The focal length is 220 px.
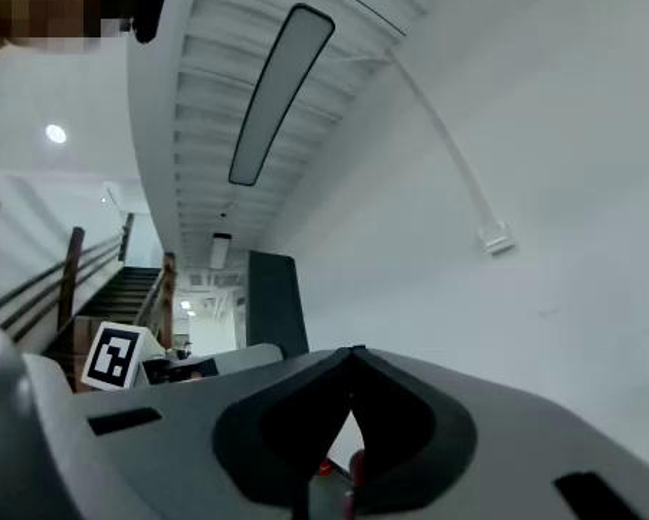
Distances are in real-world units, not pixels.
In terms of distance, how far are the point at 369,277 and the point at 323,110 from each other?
50.67 inches

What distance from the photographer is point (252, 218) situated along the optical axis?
2.680m

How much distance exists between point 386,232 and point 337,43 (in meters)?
1.187

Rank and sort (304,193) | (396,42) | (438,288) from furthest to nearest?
(304,193)
(396,42)
(438,288)

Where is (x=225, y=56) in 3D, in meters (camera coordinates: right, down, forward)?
(-0.646, -1.185, 0.934)

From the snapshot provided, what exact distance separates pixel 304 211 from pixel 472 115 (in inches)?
59.99

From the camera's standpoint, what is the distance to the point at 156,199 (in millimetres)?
1891

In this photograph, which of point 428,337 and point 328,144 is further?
point 328,144

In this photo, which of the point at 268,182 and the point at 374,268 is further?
the point at 268,182

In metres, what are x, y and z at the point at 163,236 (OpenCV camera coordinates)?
(-2.064, -0.244, 2.478)

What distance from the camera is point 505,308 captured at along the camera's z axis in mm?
553

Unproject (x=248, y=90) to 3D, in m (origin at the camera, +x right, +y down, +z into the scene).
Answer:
(-0.549, -1.115, 1.176)

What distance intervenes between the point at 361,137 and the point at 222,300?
13.329ft

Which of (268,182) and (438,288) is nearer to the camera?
(438,288)

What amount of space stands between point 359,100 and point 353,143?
1.150 ft

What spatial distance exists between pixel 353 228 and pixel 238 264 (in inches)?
117.61

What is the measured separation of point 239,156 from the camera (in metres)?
1.263

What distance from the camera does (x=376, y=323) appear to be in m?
1.082

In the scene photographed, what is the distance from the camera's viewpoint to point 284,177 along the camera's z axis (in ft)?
6.893

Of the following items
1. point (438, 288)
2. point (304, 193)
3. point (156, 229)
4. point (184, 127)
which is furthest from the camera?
point (156, 229)

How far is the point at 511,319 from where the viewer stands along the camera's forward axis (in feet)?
1.754

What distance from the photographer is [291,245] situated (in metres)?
2.130

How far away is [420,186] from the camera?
0.854 metres
